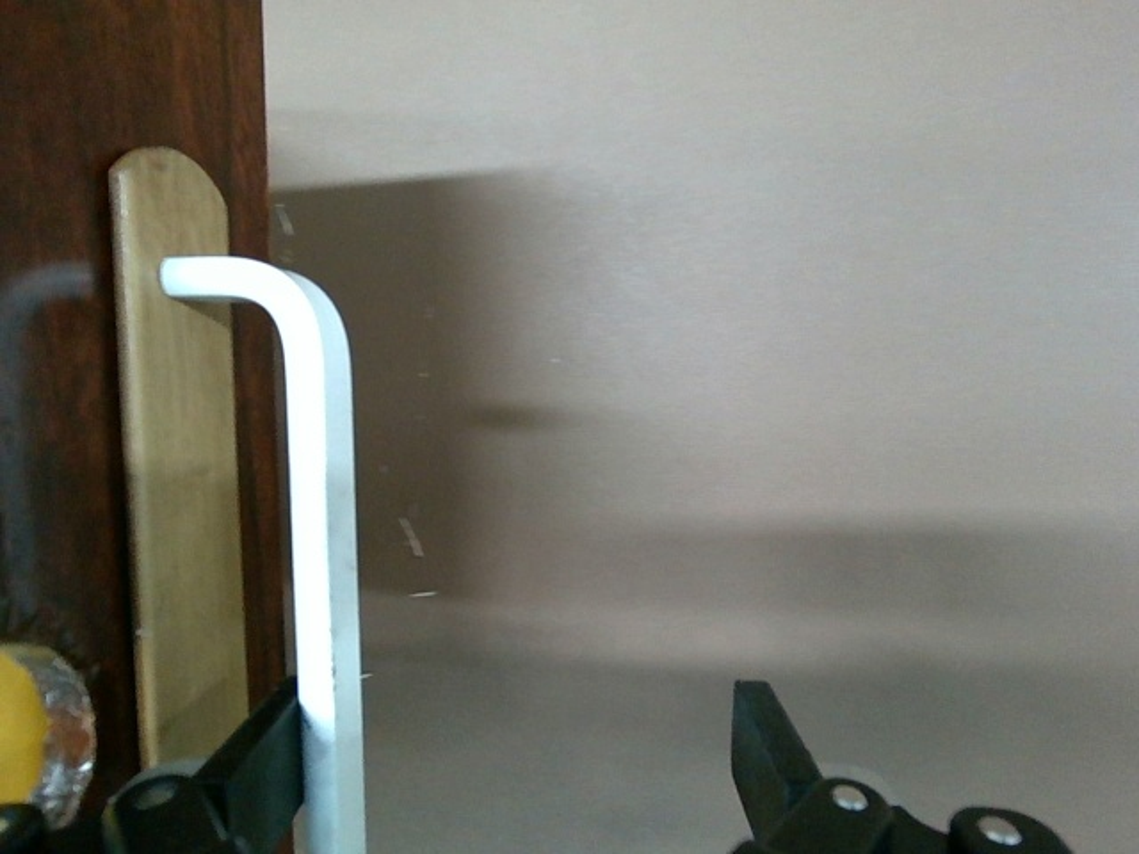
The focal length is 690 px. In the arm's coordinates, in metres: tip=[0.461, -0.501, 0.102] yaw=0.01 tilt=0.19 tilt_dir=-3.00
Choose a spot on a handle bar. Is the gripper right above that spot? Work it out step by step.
Handle bar: at (330, 534)
Going straight down, the gripper lands at: (602, 559)
Offset right in the picture ≈ -0.027 m
Offset up in the picture ≈ 0.049 m
Picture right, in the arm's axes = (cos(yaw), sin(yaw)) = (cos(0.01), sin(0.01)) = (1.000, 0.010)
Picture up, in the arm's axes = (-sin(yaw), cos(yaw)) = (-0.010, 1.000)
Move = offset right · picture right + offset up · picture up = -0.027 · (1.000, 0.010) + 0.049 · (-0.010, 1.000) = (-0.027, 0.049) m
New position = tip + move = (0.461, -0.501) + (-0.027, 0.049) = (0.434, -0.452) m
Length of the move = √((-0.027)² + 0.049²) = 0.056 m
Lined up (within 0.02 m)? 0.056 ≥ 0.02, so no
